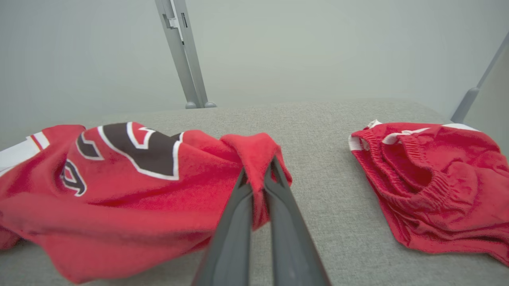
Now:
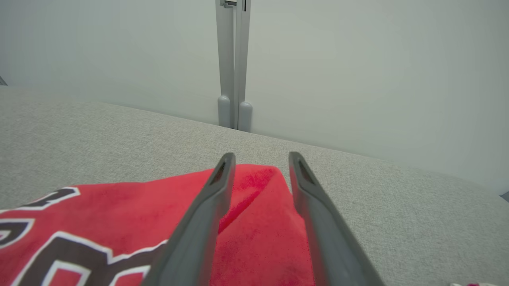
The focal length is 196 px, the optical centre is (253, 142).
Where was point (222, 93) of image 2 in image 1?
[188, 101]
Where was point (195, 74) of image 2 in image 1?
[160, 89]
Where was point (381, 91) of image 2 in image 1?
[309, 61]
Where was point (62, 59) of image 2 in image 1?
[41, 108]
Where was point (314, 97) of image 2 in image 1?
[261, 82]
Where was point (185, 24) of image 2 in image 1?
[143, 49]
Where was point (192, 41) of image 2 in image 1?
[152, 61]
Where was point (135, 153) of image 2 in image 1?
hidden
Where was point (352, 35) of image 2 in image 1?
[270, 24]
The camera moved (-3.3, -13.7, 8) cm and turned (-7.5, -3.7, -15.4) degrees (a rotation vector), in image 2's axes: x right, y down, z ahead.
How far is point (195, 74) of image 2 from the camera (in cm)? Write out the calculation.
Same point in image 1: (160, 89)
Lens distortion: small
Corrected for the turn = (160, 89) rotated by (7.5, 3.7, 15.4) degrees = (192, 40)
Shift in y = 40 - 74 = -34 px
Pixels from centre = 40 - 142 = -102 px
Depth = (focal length * move down - pixels from centre * move ahead) / shift = (196 * (-13.7) - (-102) * 8) / (-34) = (-2685.2 - (-816)) / (-34) = -1869.2 / (-34) = 55.0 cm
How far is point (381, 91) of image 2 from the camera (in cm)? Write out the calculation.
Same point in image 1: (309, 61)
Lens distortion: small
Corrected for the turn = (309, 61) rotated by (7.5, 3.7, 15.4) degrees = (352, 49)
Shift in y = 49 - 91 = -42 px
Pixels from centre = 49 - 142 = -93 px
Depth = (focal length * move down - pixels from centre * move ahead) / shift = (196 * (-13.7) - (-93) * 8) / (-42) = (-2685.2 - (-744)) / (-42) = -1941.2 / (-42) = 46.2 cm
